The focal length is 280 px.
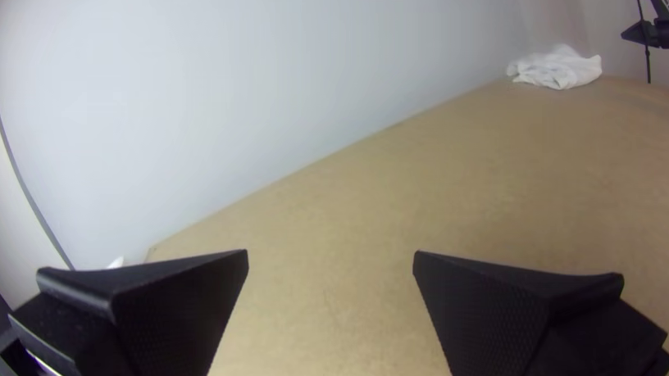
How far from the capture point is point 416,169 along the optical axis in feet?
1.21

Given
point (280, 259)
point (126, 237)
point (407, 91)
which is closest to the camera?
point (280, 259)

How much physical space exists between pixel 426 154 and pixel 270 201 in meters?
0.24

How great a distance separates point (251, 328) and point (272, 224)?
6.55 inches

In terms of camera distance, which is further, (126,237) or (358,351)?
(126,237)

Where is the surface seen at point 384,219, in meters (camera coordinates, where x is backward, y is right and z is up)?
(-0.296, 0.054, -0.034)

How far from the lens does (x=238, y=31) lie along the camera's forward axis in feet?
1.76

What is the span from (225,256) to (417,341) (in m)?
0.14

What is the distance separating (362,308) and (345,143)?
0.56m

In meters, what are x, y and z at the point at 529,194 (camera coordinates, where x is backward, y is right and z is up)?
(-0.245, 0.203, -0.007)

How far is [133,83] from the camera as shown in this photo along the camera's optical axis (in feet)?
1.59

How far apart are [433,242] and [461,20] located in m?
0.84

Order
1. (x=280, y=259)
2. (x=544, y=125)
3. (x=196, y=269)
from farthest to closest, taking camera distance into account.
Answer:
(x=544, y=125)
(x=280, y=259)
(x=196, y=269)

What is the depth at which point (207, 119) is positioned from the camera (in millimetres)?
581

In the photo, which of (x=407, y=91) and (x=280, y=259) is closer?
(x=280, y=259)

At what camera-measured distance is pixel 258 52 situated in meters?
0.57

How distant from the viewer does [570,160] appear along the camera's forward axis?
260 millimetres

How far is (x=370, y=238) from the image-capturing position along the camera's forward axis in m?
0.28

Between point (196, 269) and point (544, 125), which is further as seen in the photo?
point (544, 125)

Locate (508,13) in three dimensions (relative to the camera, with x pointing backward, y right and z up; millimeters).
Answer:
(-801, 693, 687)

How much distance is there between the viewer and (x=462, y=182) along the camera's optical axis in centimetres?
30.7

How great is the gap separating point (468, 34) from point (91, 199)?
1.21m

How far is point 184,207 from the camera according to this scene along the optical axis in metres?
0.62
